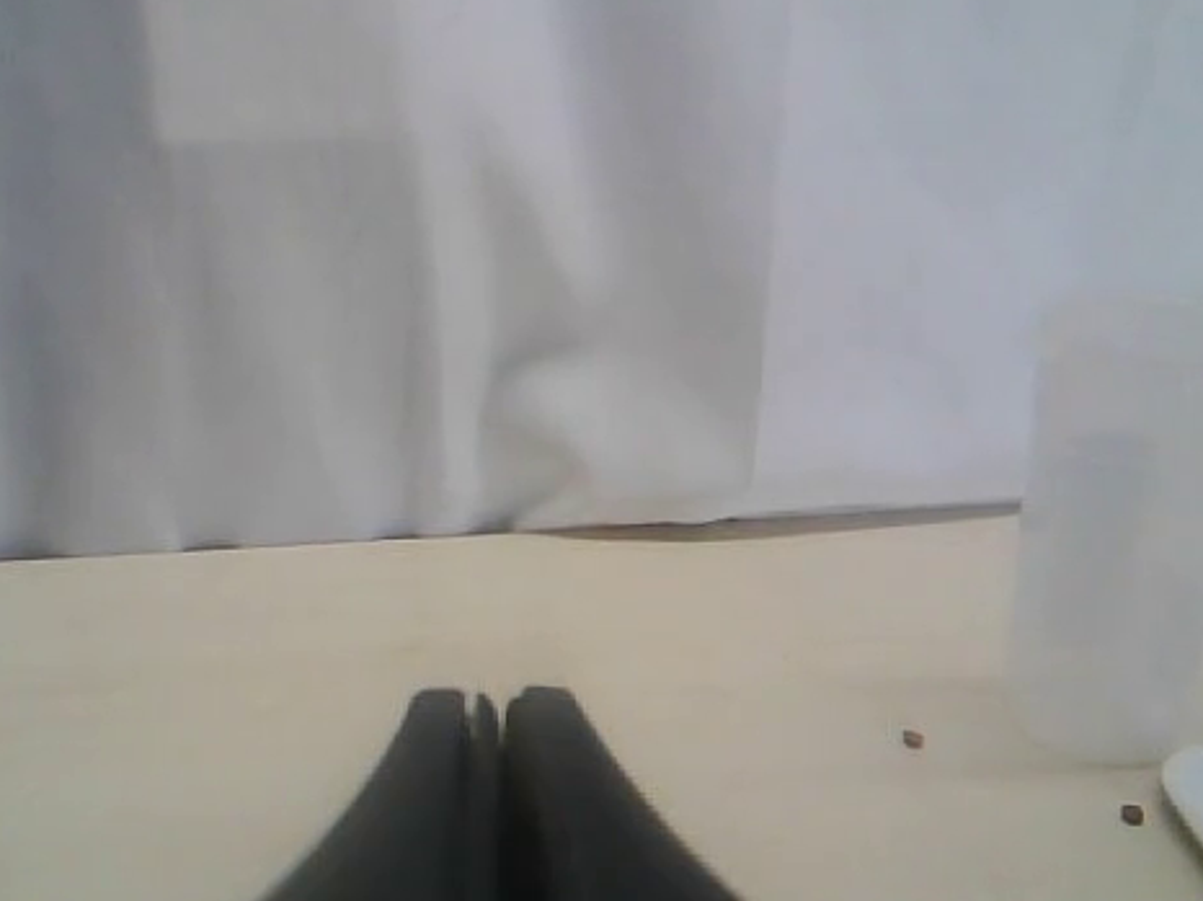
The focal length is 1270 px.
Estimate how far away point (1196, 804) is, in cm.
47.7
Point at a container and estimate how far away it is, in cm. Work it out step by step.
Pixel: (1134, 535)
Opposite edges: (1105, 763), (1172, 295)
Apparent span = √((1172 − 1105)² + (763 − 295)²) = 473 px
Actual span ≈ 18.4 cm
Distance = focal length × actual span ÷ apparent span = 1270 × 18.4 ÷ 473 = 49.4 cm
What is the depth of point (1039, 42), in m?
0.64
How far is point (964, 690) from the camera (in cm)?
56.8
